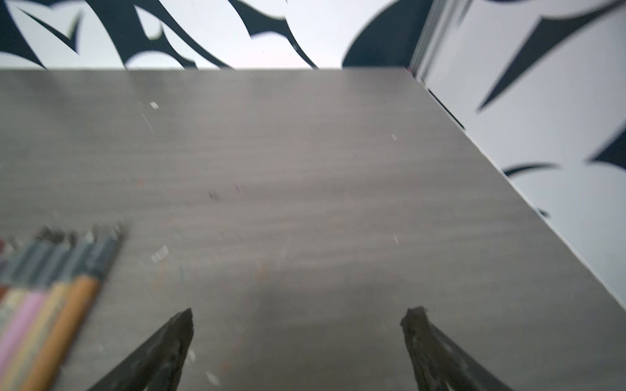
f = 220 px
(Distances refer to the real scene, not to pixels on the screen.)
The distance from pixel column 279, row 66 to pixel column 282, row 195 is 28.5cm.
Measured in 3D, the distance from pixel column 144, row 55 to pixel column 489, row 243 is 53.7cm.
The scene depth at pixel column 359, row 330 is 14.2cm.
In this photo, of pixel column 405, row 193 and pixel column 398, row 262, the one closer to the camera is pixel column 398, row 262.
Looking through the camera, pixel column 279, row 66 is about 39.0cm away.
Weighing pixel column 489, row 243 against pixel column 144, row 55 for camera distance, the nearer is pixel column 489, row 243.
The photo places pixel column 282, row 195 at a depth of 20.8cm.
